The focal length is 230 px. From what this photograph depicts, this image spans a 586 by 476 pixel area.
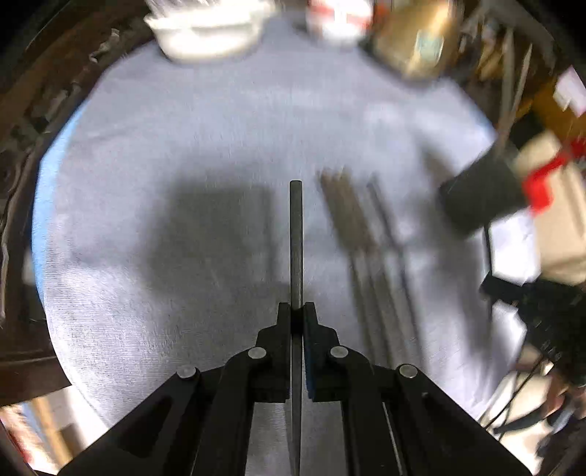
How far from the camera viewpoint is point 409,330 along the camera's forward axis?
0.163m

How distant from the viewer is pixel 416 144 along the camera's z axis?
22.3 cm

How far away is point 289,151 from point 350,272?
11.4 centimetres

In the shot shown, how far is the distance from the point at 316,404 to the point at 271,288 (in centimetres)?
9.3

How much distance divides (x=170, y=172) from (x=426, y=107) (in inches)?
14.76

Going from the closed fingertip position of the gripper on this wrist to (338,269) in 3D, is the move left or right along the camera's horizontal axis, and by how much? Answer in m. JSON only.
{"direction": "right", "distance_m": 0.035}

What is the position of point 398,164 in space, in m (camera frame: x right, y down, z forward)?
(0.111, -0.092, 0.205)

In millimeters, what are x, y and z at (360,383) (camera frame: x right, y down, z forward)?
(22, 42, 60)

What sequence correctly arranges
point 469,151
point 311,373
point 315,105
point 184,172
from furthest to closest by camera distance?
point 469,151
point 315,105
point 184,172
point 311,373

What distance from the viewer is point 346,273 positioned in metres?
0.164

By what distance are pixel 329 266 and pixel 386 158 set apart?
0.442ft

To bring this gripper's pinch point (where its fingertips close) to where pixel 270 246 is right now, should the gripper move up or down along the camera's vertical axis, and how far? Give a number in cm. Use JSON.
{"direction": "up", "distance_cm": 3.8}

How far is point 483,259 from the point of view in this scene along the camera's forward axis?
203 millimetres

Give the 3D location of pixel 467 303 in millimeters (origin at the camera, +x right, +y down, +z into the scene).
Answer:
(190, 57, 184)

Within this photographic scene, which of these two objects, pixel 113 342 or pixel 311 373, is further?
pixel 113 342

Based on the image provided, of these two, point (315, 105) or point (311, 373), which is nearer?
point (311, 373)

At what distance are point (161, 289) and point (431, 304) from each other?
0.729ft

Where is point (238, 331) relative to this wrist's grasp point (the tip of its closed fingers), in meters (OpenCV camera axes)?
(-0.035, 0.019, 0.009)

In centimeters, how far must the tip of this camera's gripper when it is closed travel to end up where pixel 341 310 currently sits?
4.5

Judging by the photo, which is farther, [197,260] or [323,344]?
[197,260]

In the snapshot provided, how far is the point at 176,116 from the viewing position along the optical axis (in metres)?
0.171

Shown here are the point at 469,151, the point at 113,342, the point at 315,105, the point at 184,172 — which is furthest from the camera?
the point at 469,151

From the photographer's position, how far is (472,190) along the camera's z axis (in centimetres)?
16.8

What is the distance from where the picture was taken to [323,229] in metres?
0.169

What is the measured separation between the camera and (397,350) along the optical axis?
157mm

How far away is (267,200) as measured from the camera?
166 millimetres

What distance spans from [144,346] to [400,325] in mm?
196
